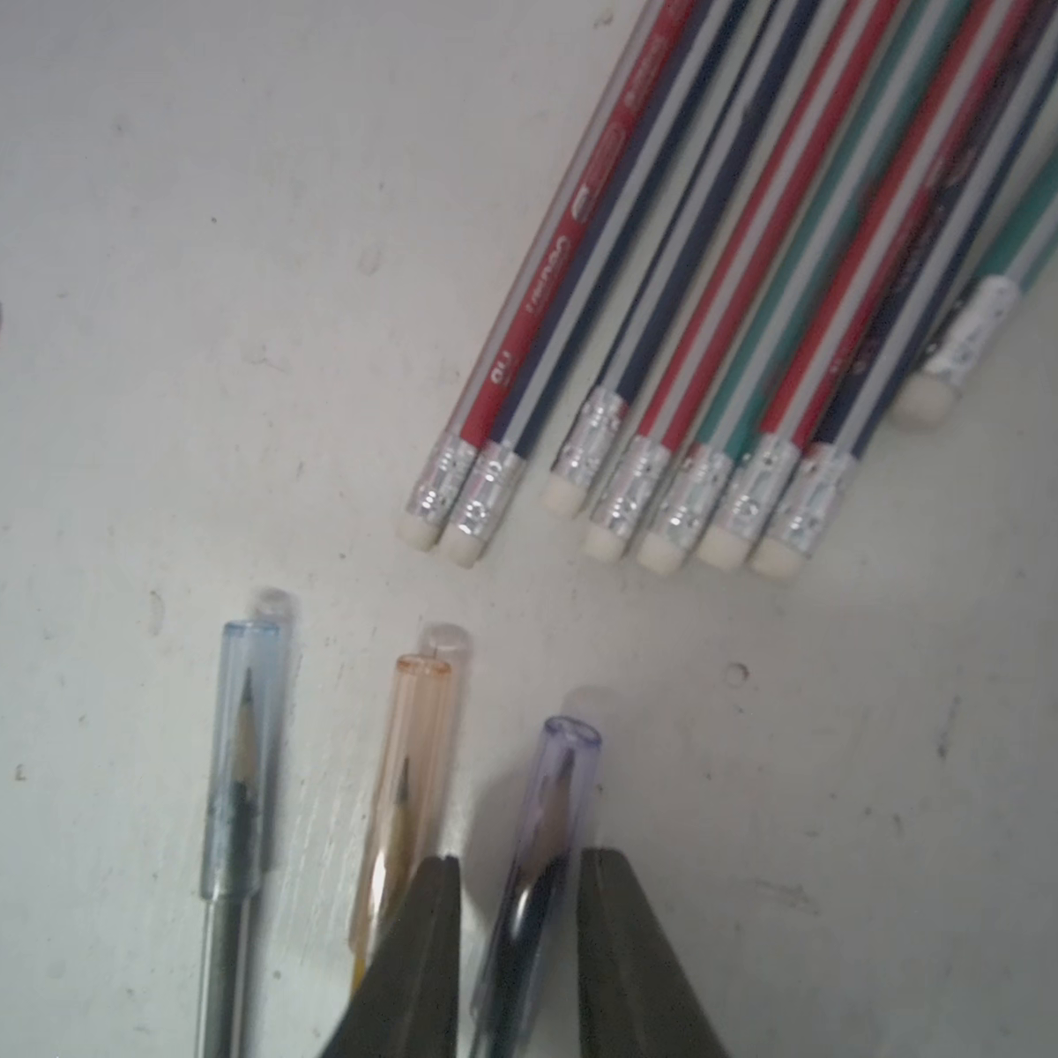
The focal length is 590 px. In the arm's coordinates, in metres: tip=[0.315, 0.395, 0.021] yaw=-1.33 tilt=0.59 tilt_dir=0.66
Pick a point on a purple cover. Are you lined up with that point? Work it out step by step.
Purple cover: pixel (560, 789)
Where the gripper would land: (504, 875)
Error right in the image ≈ 0.010 m
Error up in the image ≈ 0.015 m
Image right, in the arm's axes = (cos(yaw), sin(yaw)) = (cos(-1.33), sin(-1.33)) = (0.238, -0.971)
Image up, in the arm's axes = (-sin(yaw), cos(yaw)) = (0.971, 0.238)
Move = error right × image right + error up × image up = 0.010 × (0.238, -0.971) + 0.015 × (0.971, 0.238) = (0.017, -0.006) m
Target = tip + move = (0.315, 0.395) + (0.017, -0.006) = (0.332, 0.389) m
Distance to move = √(0.017² + (-0.006)²) = 0.018 m
Lined up (within 0.02 m)? 0.018 < 0.02, so yes
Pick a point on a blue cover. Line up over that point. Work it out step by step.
Blue cover: pixel (249, 714)
Where the gripper would land: (504, 875)
Error right in the image ≈ -0.052 m
Error up in the image ≈ 0.023 m
Image right, in the arm's axes = (cos(yaw), sin(yaw)) = (cos(-1.33), sin(-1.33)) = (0.238, -0.971)
Image up, in the arm's axes = (-sin(yaw), cos(yaw)) = (0.971, 0.238)
Move = error right × image right + error up × image up = -0.052 × (0.238, -0.971) + 0.023 × (0.971, 0.238) = (0.010, 0.056) m
Target = tip + move = (0.315, 0.395) + (0.010, 0.056) = (0.325, 0.451) m
Distance to move = √(0.010² + 0.056²) = 0.057 m
Lined up before the move (within 0.02 m)? 0.057 ≥ 0.02, so no
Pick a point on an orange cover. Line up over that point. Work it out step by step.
Orange cover: pixel (418, 732)
Where the gripper would land: (504, 875)
Error right in the image ≈ -0.016 m
Error up in the image ≈ 0.022 m
Image right, in the arm's axes = (cos(yaw), sin(yaw)) = (cos(-1.33), sin(-1.33)) = (0.238, -0.971)
Image up, in the arm's axes = (-sin(yaw), cos(yaw)) = (0.971, 0.238)
Move = error right × image right + error up × image up = -0.016 × (0.238, -0.971) + 0.022 × (0.971, 0.238) = (0.018, 0.021) m
Target = tip + move = (0.315, 0.395) + (0.018, 0.021) = (0.333, 0.416) m
Distance to move = √(0.018² + 0.021²) = 0.028 m
Lined up before the move (within 0.02 m)? 0.028 ≥ 0.02, so no
